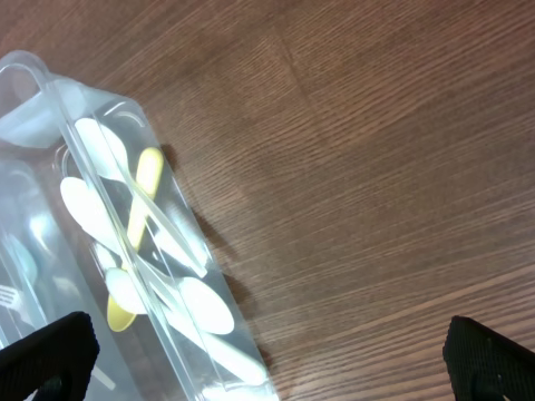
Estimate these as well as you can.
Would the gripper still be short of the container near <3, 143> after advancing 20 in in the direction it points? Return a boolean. False
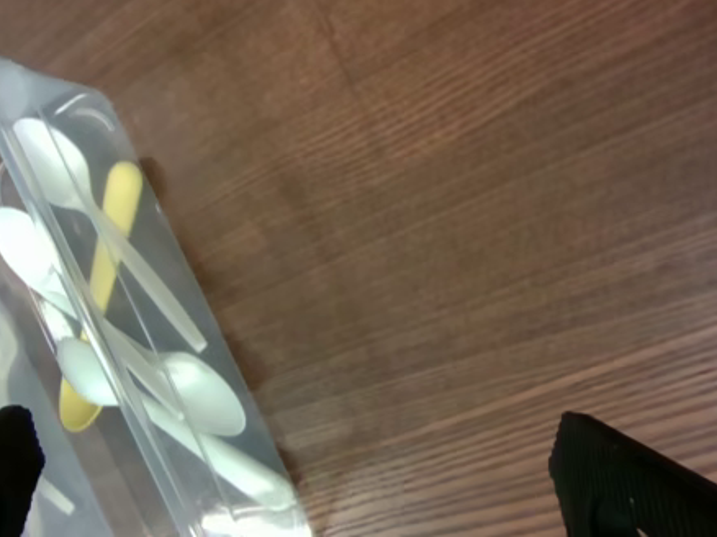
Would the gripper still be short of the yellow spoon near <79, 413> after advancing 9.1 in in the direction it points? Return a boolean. False
